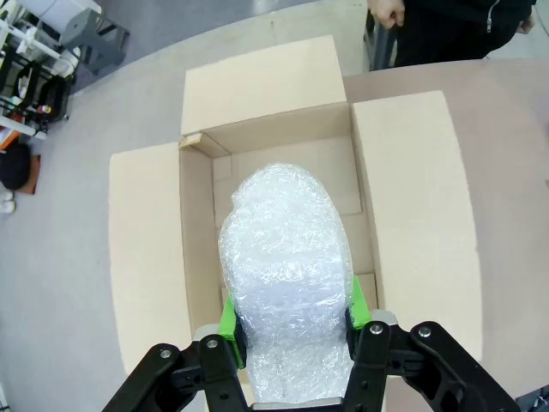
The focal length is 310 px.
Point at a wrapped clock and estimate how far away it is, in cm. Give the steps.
Location: (288, 257)
Endpoints: (230, 295), (352, 272)
Size in the image = √((352 - 230)² + (295 - 272)²) = 124 px
Actual size ≈ 5.2 cm
Depth = focal length · actual size / size in the image = 310 · 5.2 / 124 = 13.0 cm
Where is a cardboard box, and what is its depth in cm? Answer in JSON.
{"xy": [196, 215], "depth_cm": 46.2}
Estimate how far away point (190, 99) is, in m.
0.443
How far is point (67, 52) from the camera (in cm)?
193.9
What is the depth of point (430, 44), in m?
0.608
